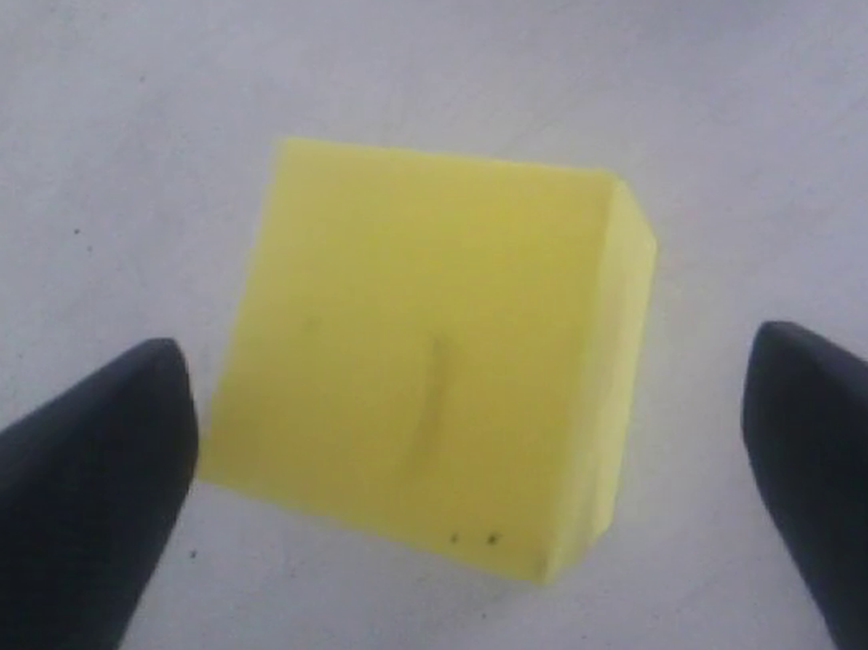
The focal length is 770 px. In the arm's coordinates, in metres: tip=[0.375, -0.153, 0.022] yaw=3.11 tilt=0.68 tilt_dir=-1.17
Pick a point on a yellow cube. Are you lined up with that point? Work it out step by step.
Yellow cube: at (421, 291)
Where the gripper would land if lowered vertically: (454, 418)
Error right in the image ≈ -0.004 m
Error up in the image ≈ 0.019 m
Image right, in the arm's axes = (cos(yaw), sin(yaw)) = (cos(3.11), sin(3.11)) = (-1.000, 0.032)
Image up, in the arm's axes = (-sin(yaw), cos(yaw)) = (-0.032, -1.000)
Move = error right · image right + error up · image up = -0.004 · (-1.000, 0.032) + 0.019 · (-0.032, -1.000) = (0.003, -0.019) m
Goal = tip + move = (0.375, -0.153) + (0.003, -0.019) = (0.378, -0.172) m
Length of the move = √(0.003² + (-0.019)²) = 0.019 m
Lined up (within 0.02 m)? 0.019 < 0.02, so yes
